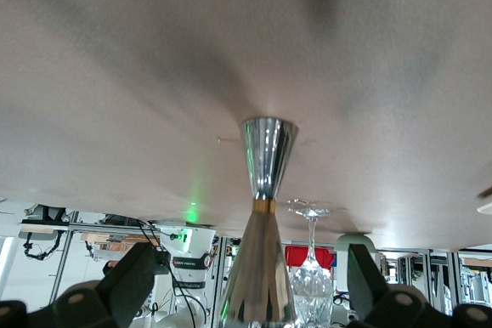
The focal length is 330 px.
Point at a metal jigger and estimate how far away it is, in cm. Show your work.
Location: (257, 293)
Edges: (258, 321), (260, 117)
Span in the image = sqrt((260 - 258)^2 + (321 - 117)^2) = 204 px
Real span: about 11.5 cm
Depth = focal length * real span / span in the image = 330 * 11.5 / 204 = 18.6 cm
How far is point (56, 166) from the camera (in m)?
0.389
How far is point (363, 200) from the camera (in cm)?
47.0
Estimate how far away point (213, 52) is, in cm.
14.4
